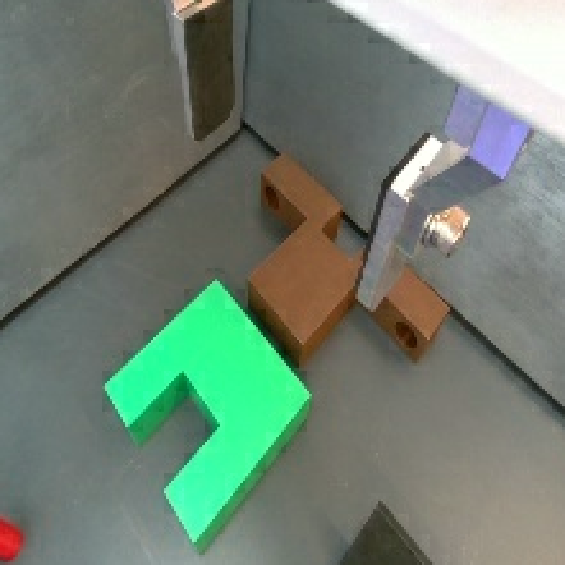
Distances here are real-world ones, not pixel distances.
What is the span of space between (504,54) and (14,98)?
1.165ft

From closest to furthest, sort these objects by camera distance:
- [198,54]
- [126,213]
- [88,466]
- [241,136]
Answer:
[198,54] < [88,466] < [126,213] < [241,136]

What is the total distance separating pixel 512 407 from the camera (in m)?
0.309

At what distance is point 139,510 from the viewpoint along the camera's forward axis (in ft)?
0.852

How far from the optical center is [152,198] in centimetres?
37.3

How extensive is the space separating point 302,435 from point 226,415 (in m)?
0.061

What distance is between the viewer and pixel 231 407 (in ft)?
0.865

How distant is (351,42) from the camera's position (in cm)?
37.7

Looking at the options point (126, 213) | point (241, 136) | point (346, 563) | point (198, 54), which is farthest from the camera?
point (241, 136)

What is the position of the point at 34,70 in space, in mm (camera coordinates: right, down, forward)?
(-202, -130, 309)

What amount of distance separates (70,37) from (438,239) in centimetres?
33.7

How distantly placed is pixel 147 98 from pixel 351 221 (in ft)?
0.692

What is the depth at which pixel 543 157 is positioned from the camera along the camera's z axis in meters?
0.308

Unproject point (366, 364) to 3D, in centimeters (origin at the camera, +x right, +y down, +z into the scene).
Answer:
(6.5, 4.8, 31.8)

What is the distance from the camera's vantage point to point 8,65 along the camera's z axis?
11.74 inches

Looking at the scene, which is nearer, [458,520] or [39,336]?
[458,520]

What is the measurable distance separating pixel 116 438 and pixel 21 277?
0.436 ft

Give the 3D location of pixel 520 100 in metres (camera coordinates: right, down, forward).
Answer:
(0.037, -0.021, 0.063)

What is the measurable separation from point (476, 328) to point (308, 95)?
222 mm

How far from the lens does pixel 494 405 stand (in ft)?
1.013

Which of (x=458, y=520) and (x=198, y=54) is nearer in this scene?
(x=198, y=54)

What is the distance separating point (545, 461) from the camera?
29.2cm

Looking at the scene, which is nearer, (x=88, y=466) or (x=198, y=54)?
(x=198, y=54)
